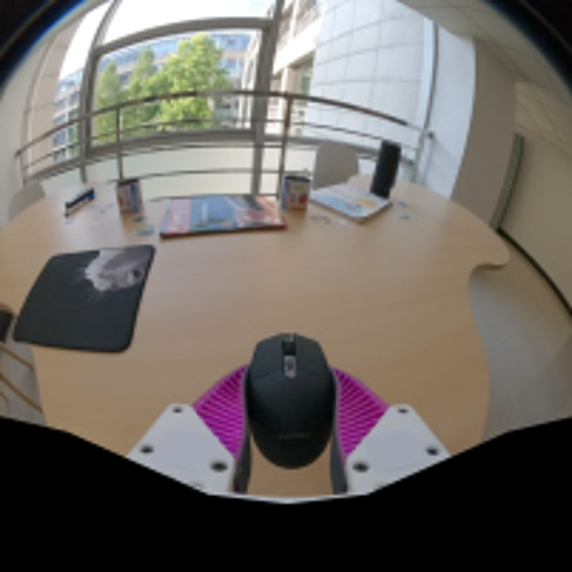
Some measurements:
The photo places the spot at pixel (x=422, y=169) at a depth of 1.949 meters.
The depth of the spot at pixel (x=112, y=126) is 1.226 meters.
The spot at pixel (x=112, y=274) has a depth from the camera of 0.357 meters.
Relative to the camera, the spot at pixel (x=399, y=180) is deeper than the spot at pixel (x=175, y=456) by 1.107 meters.
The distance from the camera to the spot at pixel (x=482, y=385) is 0.266 meters.
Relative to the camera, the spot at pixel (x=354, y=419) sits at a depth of 0.094 meters.
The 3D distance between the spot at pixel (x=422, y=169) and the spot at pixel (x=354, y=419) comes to 2.550 meters.
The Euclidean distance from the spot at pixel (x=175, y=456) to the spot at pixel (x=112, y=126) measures 2.160 meters.
